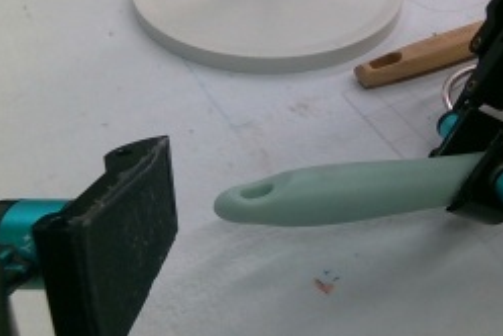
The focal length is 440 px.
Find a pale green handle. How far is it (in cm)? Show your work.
Pixel: (330, 195)
Opposite edges: (214, 207), (463, 179)
Apparent size = √((463 − 214)² + (207 − 179)²) = 251 px
Physical size ≈ 10.3 cm
Distance = focal length × physical size / apparent size = 440 × 10.3 / 251 = 18.1 cm
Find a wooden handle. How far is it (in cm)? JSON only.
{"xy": [441, 51], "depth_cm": 28.2}
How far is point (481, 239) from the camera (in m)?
0.21
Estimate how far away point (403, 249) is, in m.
0.20
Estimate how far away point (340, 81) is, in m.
0.28
